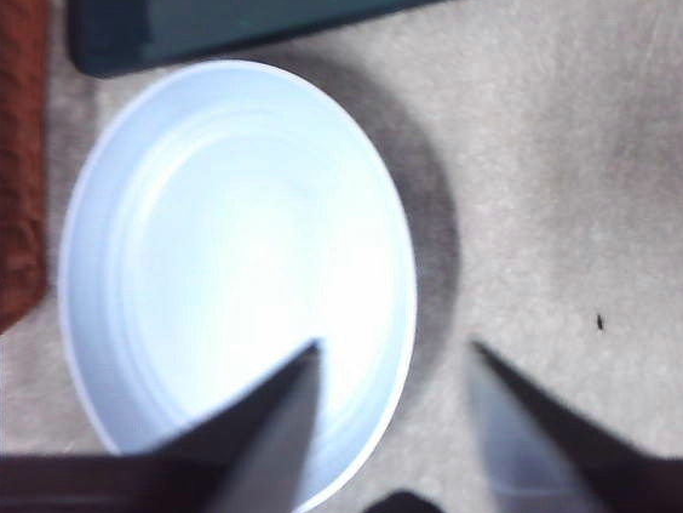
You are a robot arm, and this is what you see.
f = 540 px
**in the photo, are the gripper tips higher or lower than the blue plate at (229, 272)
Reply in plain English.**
In the photo, the gripper tips appear lower than the blue plate at (229, 272).

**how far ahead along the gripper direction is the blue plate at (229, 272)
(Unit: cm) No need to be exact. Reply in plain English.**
Measured along the approach axis, the fingertips are short of the blue plate at (229, 272) by 14 cm.

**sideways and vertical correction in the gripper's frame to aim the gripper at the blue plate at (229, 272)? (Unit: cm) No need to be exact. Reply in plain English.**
Aligning the claw with the blue plate at (229, 272) in the gripper's frame takes 8 cm left and 4 cm down.

